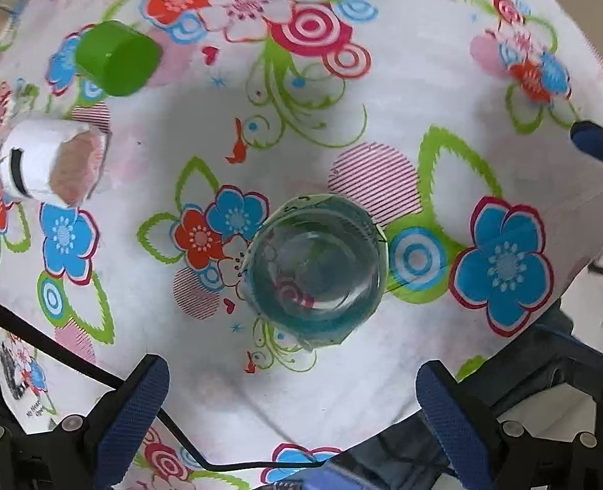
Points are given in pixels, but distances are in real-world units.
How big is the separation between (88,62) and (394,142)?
0.687ft

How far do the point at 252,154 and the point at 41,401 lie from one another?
1.221 feet

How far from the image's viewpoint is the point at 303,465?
200 millimetres

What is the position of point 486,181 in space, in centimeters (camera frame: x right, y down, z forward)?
(11.7, -4.2, 16.9)

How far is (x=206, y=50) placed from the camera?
0.182m

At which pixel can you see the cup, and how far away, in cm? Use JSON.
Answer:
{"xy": [316, 270], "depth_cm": 11.9}

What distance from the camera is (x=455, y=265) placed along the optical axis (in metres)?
0.176

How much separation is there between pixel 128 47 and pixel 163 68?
39 mm

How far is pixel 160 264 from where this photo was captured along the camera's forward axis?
0.201m

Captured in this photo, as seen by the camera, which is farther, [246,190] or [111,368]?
[111,368]

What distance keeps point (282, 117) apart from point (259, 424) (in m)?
0.214

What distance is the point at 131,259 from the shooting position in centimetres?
20.4

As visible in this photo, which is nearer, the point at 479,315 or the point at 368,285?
the point at 368,285

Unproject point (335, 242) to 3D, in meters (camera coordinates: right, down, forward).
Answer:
(0.013, -0.001, 0.117)

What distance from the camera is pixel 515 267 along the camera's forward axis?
0.171m

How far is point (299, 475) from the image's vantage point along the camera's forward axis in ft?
1.795

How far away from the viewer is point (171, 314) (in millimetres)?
203

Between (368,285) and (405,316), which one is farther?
(405,316)
